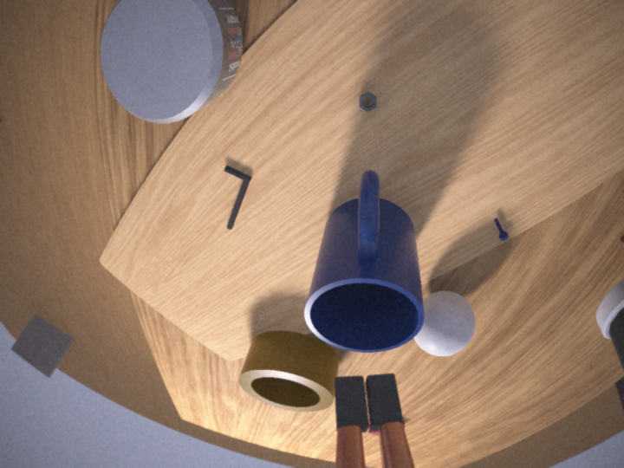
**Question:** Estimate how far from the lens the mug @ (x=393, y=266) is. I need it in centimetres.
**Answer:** The mug @ (x=393, y=266) sits about 15.6 centimetres away.

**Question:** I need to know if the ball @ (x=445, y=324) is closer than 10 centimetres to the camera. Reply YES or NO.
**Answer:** NO

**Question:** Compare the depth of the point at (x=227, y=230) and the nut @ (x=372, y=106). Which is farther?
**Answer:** Probably the point at (x=227, y=230).

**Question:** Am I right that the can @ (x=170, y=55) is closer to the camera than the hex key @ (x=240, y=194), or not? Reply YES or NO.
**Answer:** YES

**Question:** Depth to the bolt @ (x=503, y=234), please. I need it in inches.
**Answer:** The depth is 7.8 inches.

